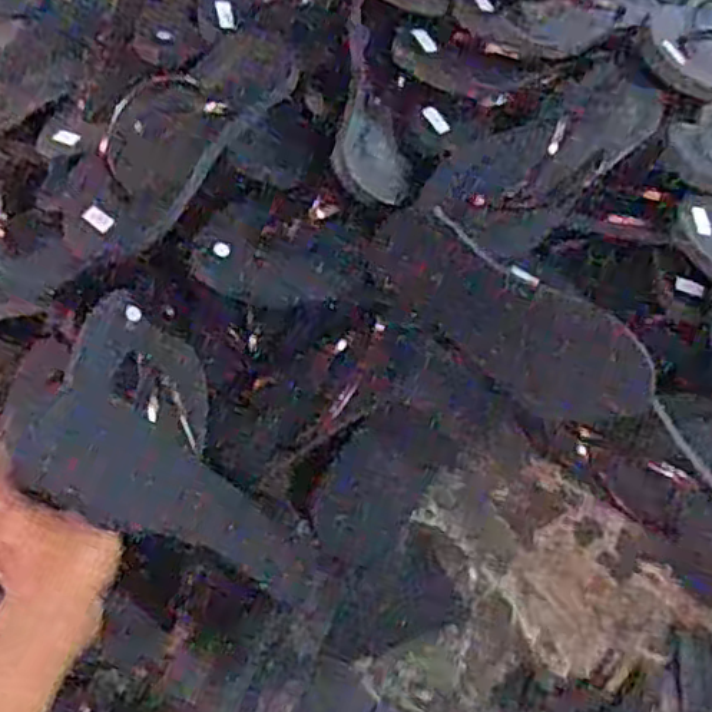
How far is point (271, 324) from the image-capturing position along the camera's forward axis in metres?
0.713

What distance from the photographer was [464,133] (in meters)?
0.736

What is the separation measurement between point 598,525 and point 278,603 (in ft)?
0.835

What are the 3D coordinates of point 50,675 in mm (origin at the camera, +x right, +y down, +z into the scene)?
(-168, 176, 505)

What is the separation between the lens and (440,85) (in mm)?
736

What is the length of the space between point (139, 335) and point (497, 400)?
285 millimetres

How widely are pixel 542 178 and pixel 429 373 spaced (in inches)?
7.19

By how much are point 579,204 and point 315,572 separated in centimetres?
35.8

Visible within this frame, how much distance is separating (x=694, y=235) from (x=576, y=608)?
306 millimetres

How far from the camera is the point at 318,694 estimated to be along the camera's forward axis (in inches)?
25.42

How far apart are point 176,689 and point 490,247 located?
0.407 m

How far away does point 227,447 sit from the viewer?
2.278 feet

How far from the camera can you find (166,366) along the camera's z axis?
2.257ft

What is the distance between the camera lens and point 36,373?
665mm

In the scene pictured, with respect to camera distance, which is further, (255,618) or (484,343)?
(484,343)

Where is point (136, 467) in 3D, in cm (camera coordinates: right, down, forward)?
(-16.1, 8.2, 67.1)

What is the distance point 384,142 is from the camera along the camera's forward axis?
728 mm

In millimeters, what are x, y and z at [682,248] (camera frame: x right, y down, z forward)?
(262, -86, 732)

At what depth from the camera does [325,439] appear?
0.708 meters
